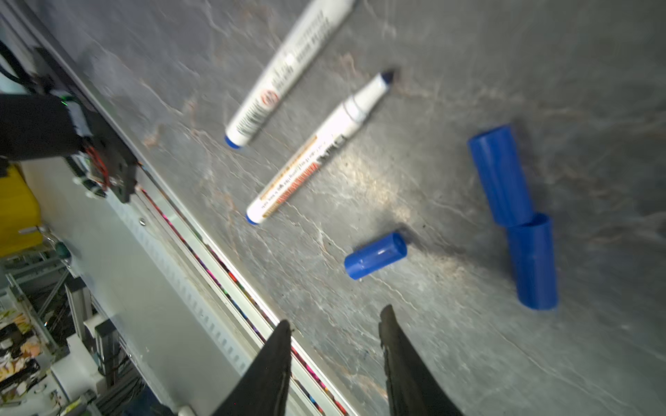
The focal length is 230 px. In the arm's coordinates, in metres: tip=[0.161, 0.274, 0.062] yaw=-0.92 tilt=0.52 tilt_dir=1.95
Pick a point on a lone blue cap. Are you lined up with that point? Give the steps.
Lone blue cap: at (375, 255)
Going straight down, the gripper lands at: (369, 277)
Offset right in the picture ≈ 0.002 m
Offset up in the picture ≈ 0.013 m
Picture right, in the arm's axes = (cos(yaw), sin(yaw)) = (cos(-0.92), sin(-0.92)) = (0.606, -0.796)
Picture up, in the arm's axes = (-sin(yaw), cos(yaw)) = (0.796, 0.606)
Move = offset right · picture right + offset up · picture up = 0.002 · (0.606, -0.796) + 0.013 · (0.796, 0.606) = (0.012, 0.006) m
Target = tip + move = (0.161, 0.274) + (0.012, 0.006) = (0.173, 0.280) m
Distance to move = √(0.012² + 0.006²) = 0.013 m
Lined up (within 0.02 m)? 0.013 < 0.02, so yes
